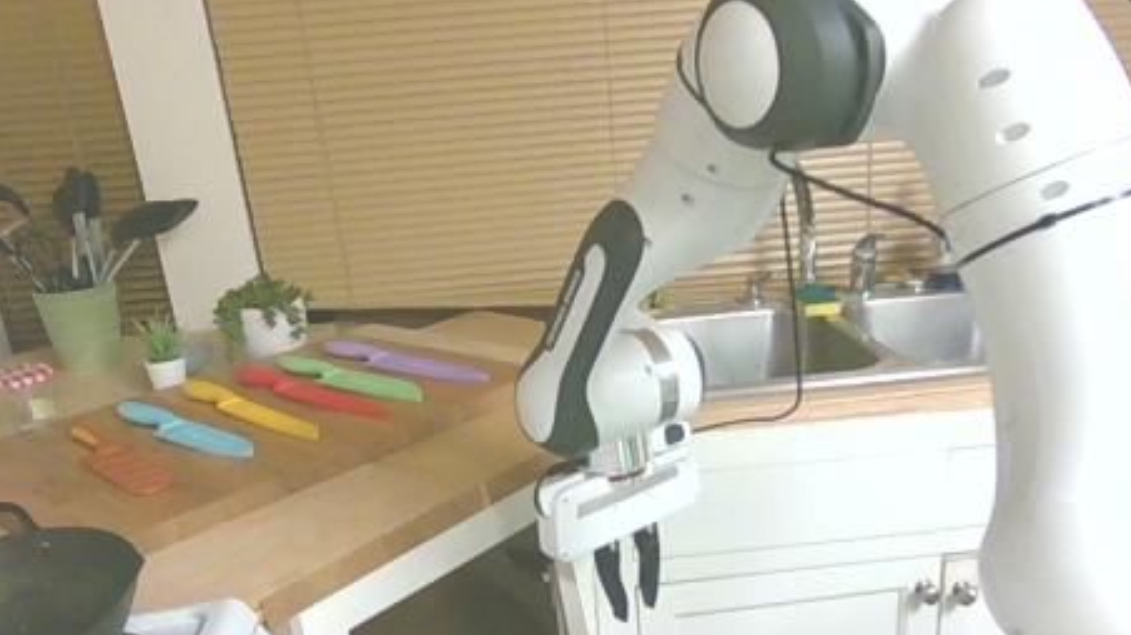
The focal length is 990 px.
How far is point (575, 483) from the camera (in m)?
0.99
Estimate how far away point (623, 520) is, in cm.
103.2
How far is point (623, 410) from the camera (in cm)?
87.3
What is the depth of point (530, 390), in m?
0.87
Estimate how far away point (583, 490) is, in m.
0.99
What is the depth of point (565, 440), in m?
0.86
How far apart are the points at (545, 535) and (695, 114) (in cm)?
46.2
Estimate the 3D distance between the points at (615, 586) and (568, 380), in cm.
30.2
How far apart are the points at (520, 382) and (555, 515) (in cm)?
15.9
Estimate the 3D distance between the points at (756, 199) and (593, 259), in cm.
13.5
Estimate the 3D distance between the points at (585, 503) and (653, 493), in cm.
8.8
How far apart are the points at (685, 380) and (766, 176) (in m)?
0.24
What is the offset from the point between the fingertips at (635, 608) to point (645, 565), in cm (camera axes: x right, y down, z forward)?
1.1, -4.8, -0.8
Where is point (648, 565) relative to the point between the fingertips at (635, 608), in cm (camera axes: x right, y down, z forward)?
1.3, -4.8, -1.2
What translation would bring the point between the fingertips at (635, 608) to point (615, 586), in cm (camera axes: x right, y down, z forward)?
-2.3, -3.0, -3.7
